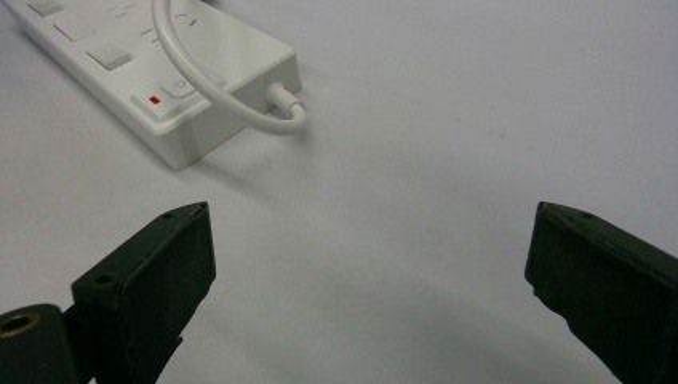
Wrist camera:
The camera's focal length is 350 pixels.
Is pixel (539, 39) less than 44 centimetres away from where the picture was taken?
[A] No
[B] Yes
B
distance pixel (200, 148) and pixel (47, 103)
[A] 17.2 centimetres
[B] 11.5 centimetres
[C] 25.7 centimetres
B
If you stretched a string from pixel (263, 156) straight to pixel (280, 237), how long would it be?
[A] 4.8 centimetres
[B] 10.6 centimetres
A
